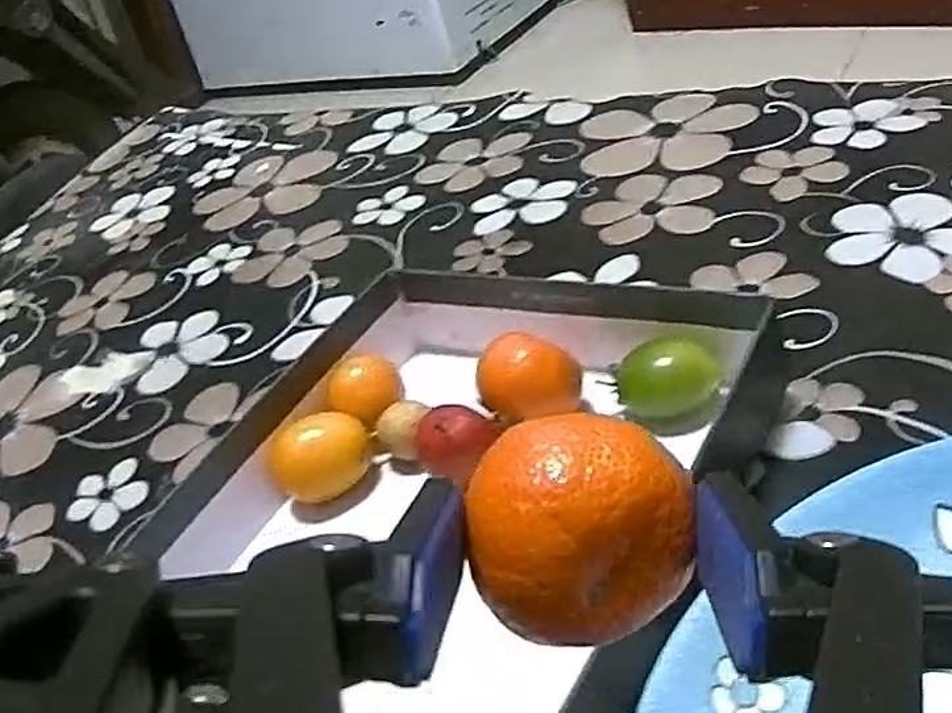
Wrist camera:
> Getting the red fruit at (452, 436) to the green fruit at (672, 375) means moving it which way on screen, right or left?
[1] right
[2] left
[1]
> Does the green fruit at (672, 375) have a width above 5.9 centimetres?
[1] Yes
[2] No
[2]
